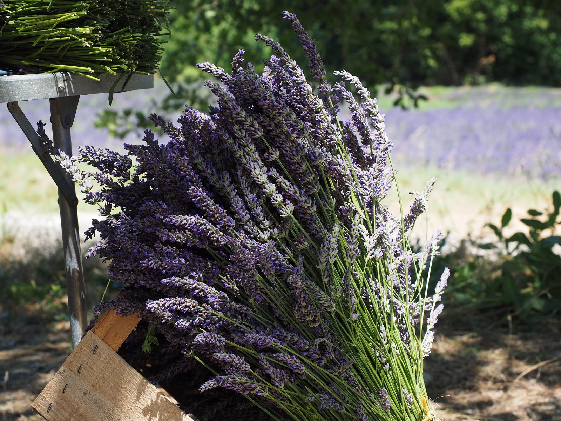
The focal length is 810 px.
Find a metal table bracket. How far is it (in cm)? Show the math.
Location: (44, 154)
Endpoints: (10, 102), (76, 204)
Apparent size = √((76 - 10)² + (204 - 102)²) = 121 px
True size ≈ 19.9 cm
Depth = focal length × true size / apparent size = 810 × 19.9 / 121 = 133.2 cm
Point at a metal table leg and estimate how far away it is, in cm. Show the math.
Location: (70, 220)
Endpoints: (61, 98), (77, 343)
Apparent size = √((77 - 61)² + (343 - 98)²) = 246 px
True size ≈ 42.6 cm
Depth = focal length × true size / apparent size = 810 × 42.6 / 246 = 140.3 cm
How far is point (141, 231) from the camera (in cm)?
125.4
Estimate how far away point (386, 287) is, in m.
1.222
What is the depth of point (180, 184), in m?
1.217
